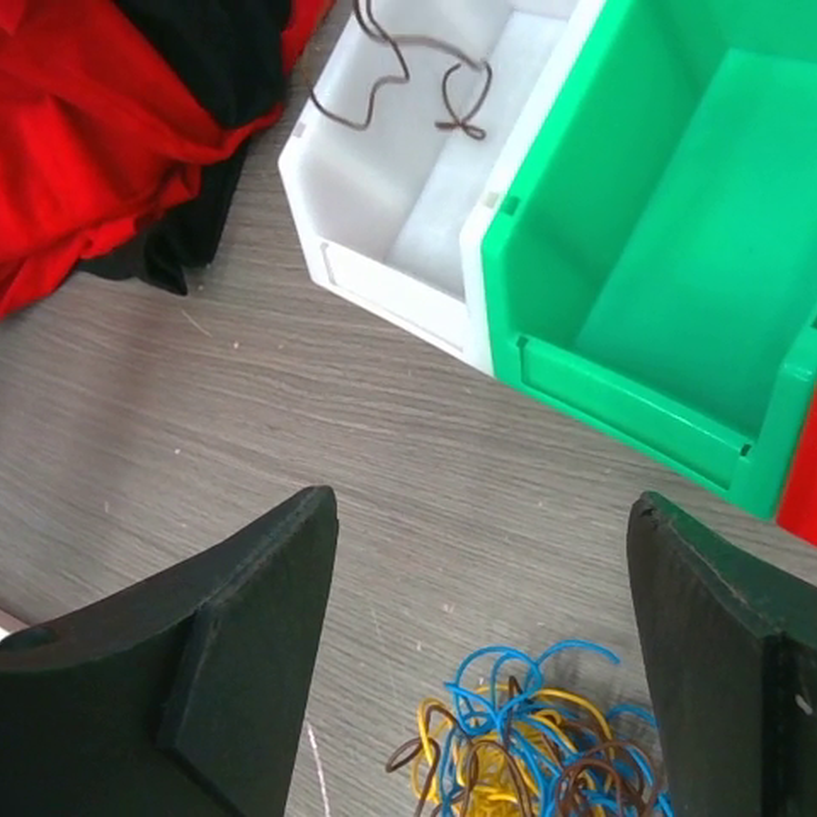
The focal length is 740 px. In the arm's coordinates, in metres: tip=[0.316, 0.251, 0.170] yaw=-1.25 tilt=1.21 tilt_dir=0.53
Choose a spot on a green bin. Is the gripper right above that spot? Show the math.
Green bin: at (742, 137)
Where the gripper would land: (684, 564)
Gap right in the image ≈ 0.041 m
Gap up in the image ≈ 0.168 m
Image right, in the arm's axes = (cos(yaw), sin(yaw)) = (cos(-1.25), sin(-1.25)) = (0.315, -0.949)
Image up, in the arm's axes = (-sin(yaw), cos(yaw)) = (0.949, 0.315)
Move = gap right × image right + gap up × image up = 0.041 × (0.315, -0.949) + 0.168 × (0.949, 0.315) = (0.172, 0.014) m
Goal = tip + move = (0.316, 0.251) + (0.172, 0.014) = (0.488, 0.265) m
Length of the move = √(0.172² + 0.014²) = 0.173 m
Lined up (within 0.02 m)? 0.173 ≥ 0.02, so no
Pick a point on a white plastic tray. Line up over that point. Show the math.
White plastic tray: at (397, 186)
Where the gripper would land: (684, 564)
Gap right in the image ≈ -0.121 m
Gap up in the image ≈ 0.190 m
Image right, in the arm's axes = (cos(yaw), sin(yaw)) = (cos(-1.25), sin(-1.25)) = (0.315, -0.949)
Image up, in the arm's axes = (-sin(yaw), cos(yaw)) = (0.949, 0.315)
Move = gap right × image right + gap up × image up = -0.121 × (0.315, -0.949) + 0.190 × (0.949, 0.315) = (0.142, 0.175) m
Goal = tip + move = (0.316, 0.251) + (0.142, 0.175) = (0.458, 0.426) m
Length of the move = √(0.142² + 0.175²) = 0.225 m
Lined up to begin with (within 0.02 m)? 0.225 ≥ 0.02, so no
